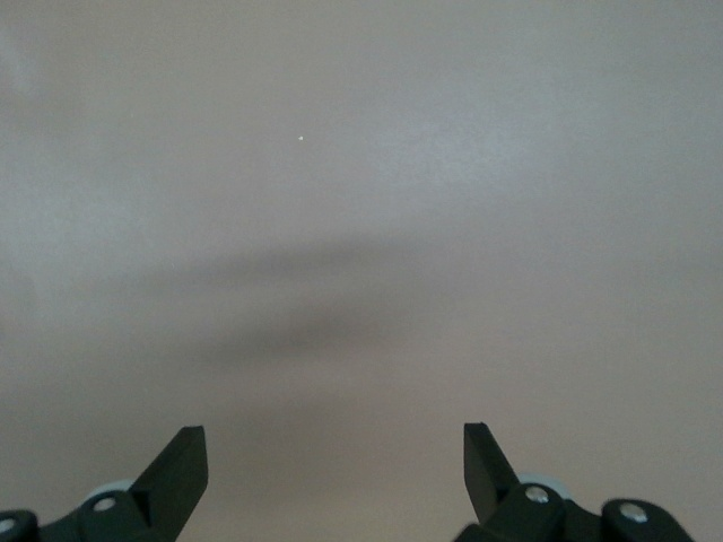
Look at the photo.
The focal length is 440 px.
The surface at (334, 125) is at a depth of 513 mm.
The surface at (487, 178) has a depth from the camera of 512 mm.
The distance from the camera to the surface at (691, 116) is 486 mm.
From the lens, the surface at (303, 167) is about 523 mm away.
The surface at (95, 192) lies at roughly 541 mm from the camera.
